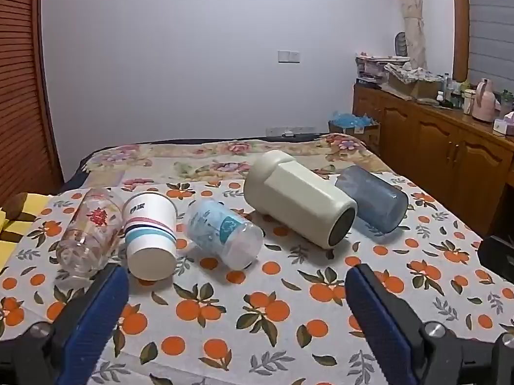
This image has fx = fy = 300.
[request] how wide would u say the white paper cup is
(Unit: cm) Format: JSON
[reply] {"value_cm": 5.3}
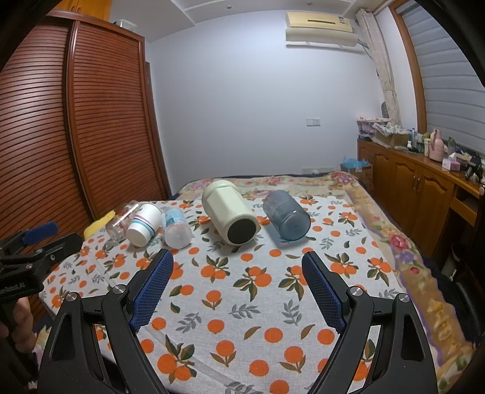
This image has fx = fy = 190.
[request] how wide would u say the grey-blue translucent cup is
(Unit: cm) Format: JSON
[reply] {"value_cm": 6.0}
